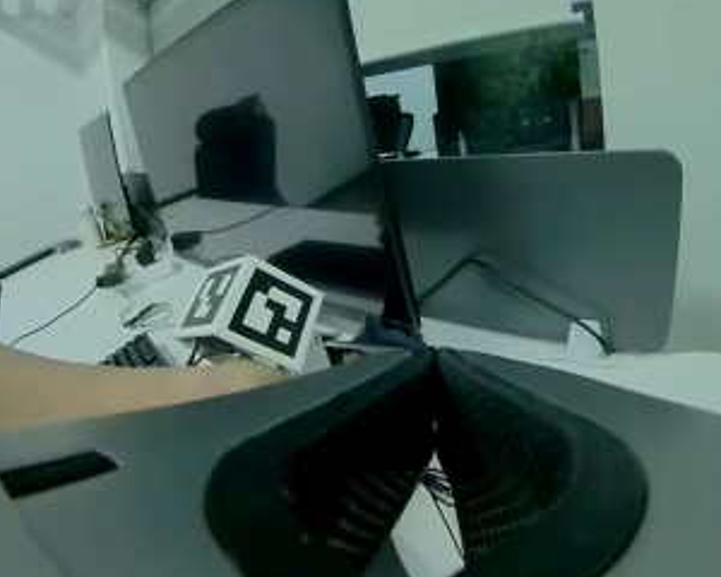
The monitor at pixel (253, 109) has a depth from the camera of 14.2 inches.
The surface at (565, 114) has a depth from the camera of 20.3 inches.
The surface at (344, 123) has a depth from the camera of 11.4 inches.
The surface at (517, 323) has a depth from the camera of 17.5 inches.
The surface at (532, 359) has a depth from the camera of 16.7 inches.
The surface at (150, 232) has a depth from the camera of 51.4 inches.
